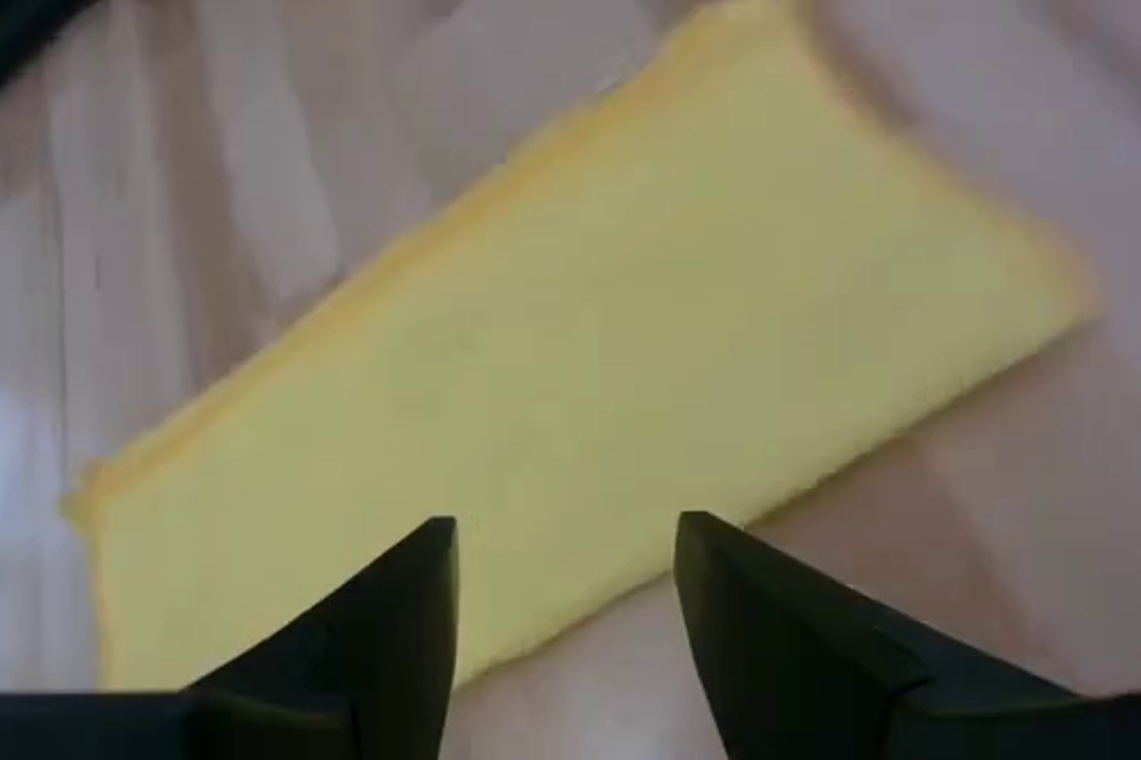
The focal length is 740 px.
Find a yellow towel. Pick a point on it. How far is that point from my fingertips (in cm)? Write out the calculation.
Where the fingertips would meet: pixel (563, 547), depth ≈ 11.0 cm
Yellow towel: pixel (719, 286), depth ≈ 20.0 cm
Ahead = object depth − fingertip depth = 20.0 − 11.0 = 9.0 cm
Right of the fingertips ≈ 5.1 cm
Down from the fingertips ≈ -5.5 cm
Straight-line distance = √(ahead² + right² + down²) = √(9.0² + 5.1² + (-5.5)²) = 11.7 cm
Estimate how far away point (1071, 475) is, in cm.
15.1
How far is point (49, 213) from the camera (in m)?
0.390
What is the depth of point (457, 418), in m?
0.228
